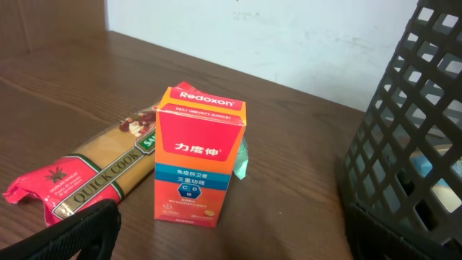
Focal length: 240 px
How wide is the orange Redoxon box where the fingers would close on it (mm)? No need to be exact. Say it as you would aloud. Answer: sixty-six millimetres
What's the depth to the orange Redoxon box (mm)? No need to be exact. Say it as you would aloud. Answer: one hundred seventy-seven millimetres
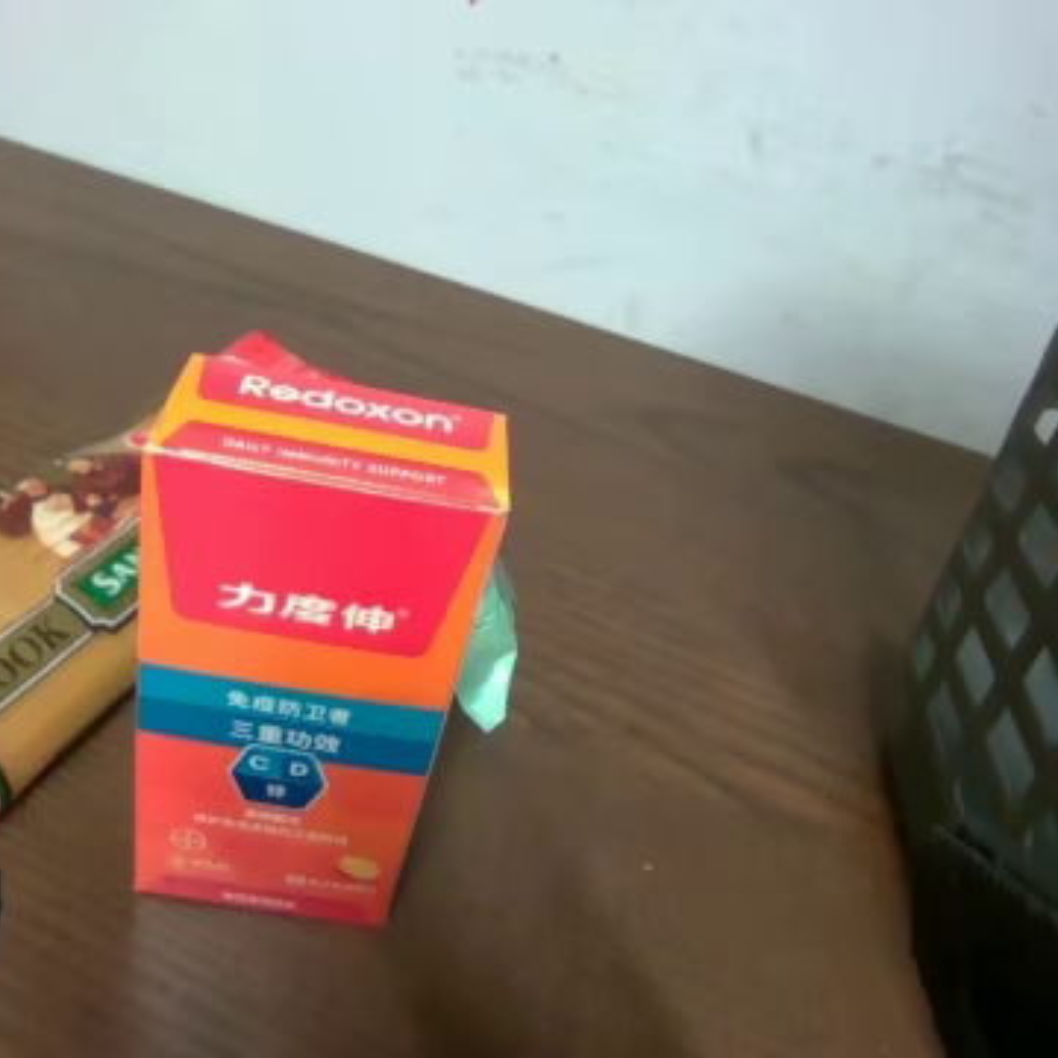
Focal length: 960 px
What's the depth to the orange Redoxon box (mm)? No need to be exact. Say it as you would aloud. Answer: one hundred seventy-seven millimetres
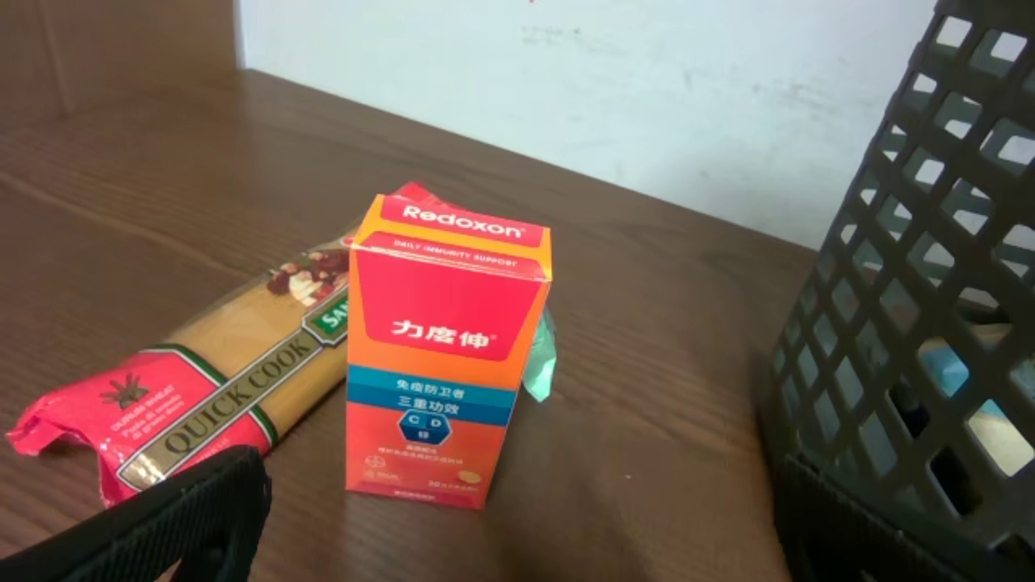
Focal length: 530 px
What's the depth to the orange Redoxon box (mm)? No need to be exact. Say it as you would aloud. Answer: one hundred seventy-six millimetres
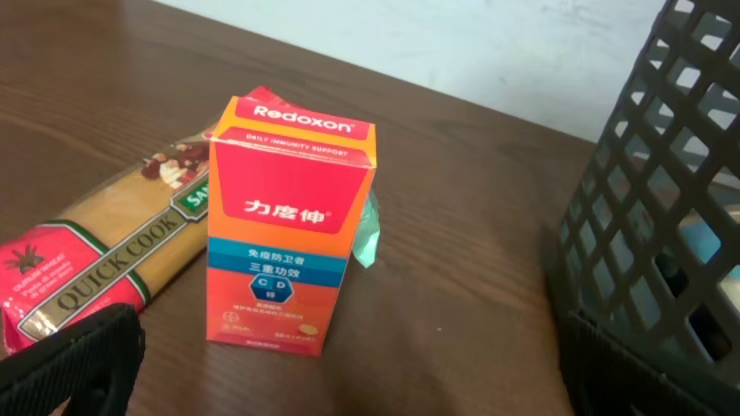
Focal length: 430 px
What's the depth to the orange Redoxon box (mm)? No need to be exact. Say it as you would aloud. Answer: one hundred seventy-five millimetres
